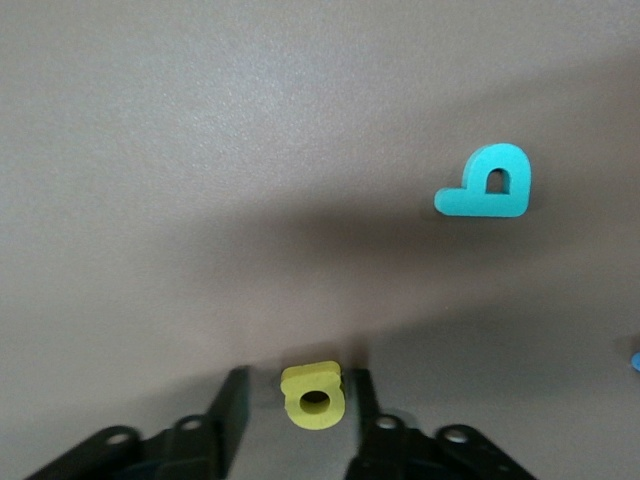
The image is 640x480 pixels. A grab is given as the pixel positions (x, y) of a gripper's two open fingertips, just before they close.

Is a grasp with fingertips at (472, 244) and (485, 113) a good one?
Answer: Yes

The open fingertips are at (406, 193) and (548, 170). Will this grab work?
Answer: Yes

